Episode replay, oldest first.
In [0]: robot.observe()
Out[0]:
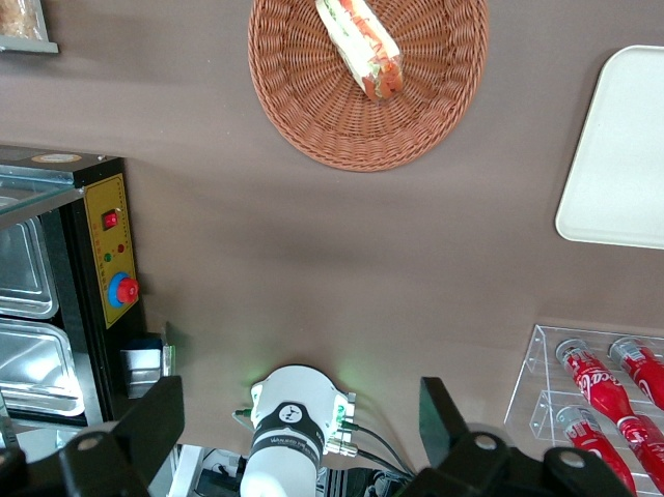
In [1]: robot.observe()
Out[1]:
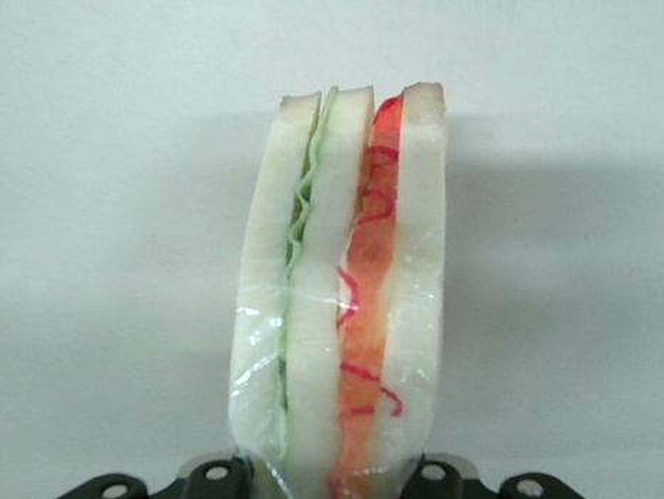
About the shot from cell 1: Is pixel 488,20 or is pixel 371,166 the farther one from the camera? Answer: pixel 488,20
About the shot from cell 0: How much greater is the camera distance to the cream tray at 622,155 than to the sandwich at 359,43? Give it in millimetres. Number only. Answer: 123
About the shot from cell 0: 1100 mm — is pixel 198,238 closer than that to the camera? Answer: yes
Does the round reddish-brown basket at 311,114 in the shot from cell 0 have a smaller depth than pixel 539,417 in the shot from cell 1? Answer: no
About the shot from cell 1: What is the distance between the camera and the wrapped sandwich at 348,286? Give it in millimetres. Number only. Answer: 124
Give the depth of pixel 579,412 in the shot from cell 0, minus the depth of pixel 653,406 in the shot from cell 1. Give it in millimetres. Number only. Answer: 427
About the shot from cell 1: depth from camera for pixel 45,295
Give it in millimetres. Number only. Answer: 233
